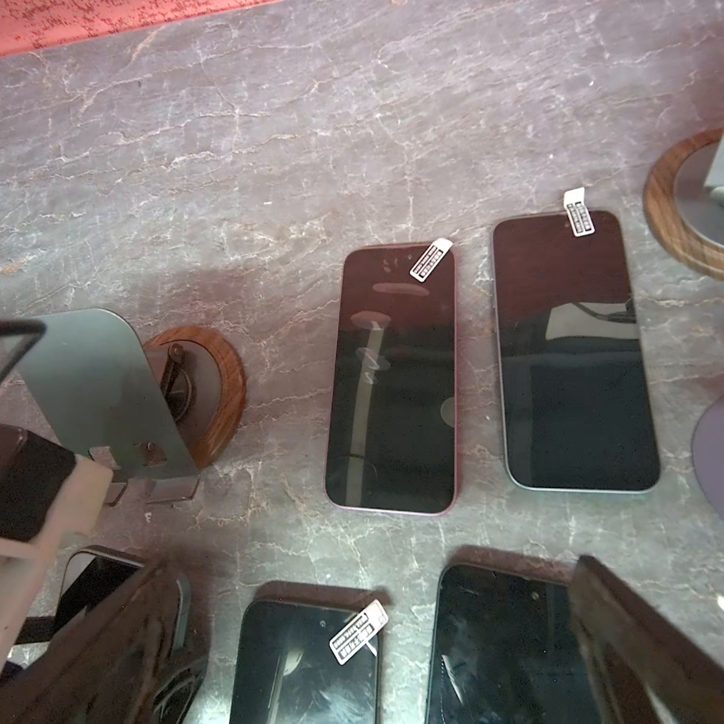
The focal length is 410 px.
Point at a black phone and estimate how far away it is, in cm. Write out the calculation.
Position in the image: (294, 685)
Edges: (236, 660), (378, 669)
Apparent span = sqrt((378 - 236)^2 + (669 - 660)^2) = 142 px
Physical span ≈ 7.2 cm
Depth = focal length * physical span / apparent span = 410 * 7.2 / 142 = 20.8 cm
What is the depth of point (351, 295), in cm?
25.1
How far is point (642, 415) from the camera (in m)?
0.201
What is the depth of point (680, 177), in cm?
23.3
